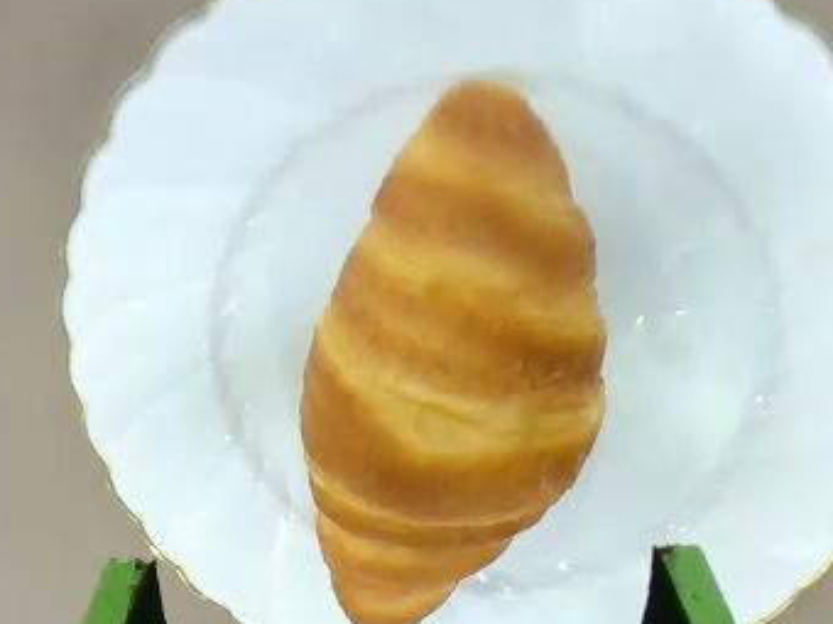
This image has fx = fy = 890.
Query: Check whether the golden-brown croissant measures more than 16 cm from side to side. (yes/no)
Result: No
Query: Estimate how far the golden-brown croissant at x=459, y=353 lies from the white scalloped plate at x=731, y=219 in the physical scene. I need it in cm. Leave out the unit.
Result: 7.4
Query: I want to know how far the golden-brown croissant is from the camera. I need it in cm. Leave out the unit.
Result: 17.8
